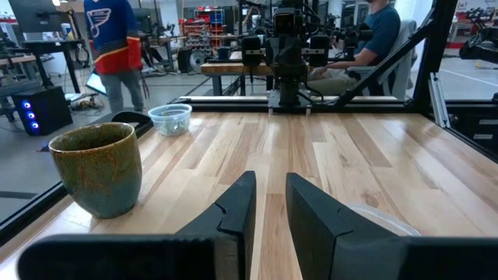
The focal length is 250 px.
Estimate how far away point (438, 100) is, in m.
0.619
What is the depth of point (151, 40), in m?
4.679
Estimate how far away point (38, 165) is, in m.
2.272
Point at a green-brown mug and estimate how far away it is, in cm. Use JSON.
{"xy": [96, 152], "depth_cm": 28.9}
